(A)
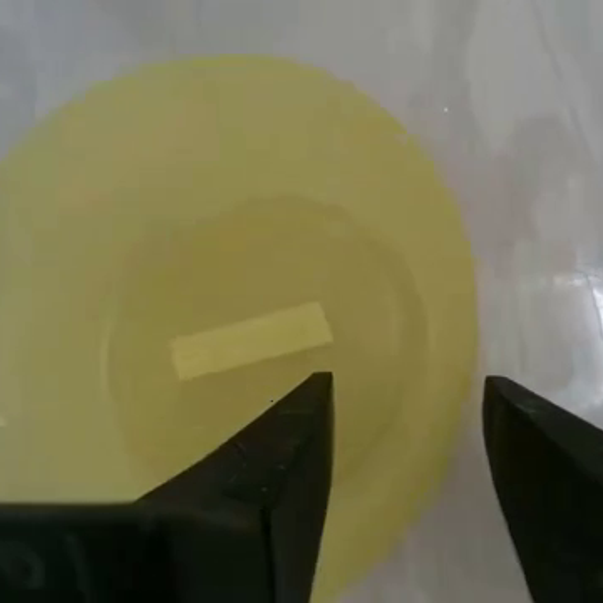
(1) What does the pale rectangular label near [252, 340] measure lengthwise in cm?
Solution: Best guess, 4.7 centimetres.
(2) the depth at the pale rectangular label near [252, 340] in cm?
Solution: I'd estimate 15.6 centimetres.
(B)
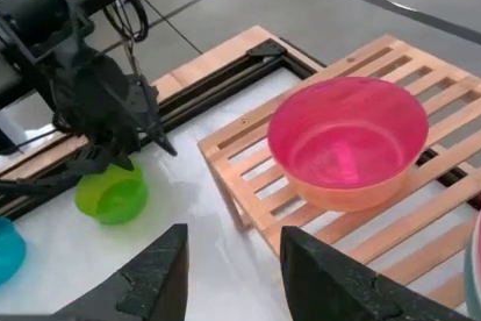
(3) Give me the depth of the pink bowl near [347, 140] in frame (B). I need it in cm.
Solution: Somewhere near 32.7 centimetres.
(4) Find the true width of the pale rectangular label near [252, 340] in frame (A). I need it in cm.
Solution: Close to 1.3 centimetres.
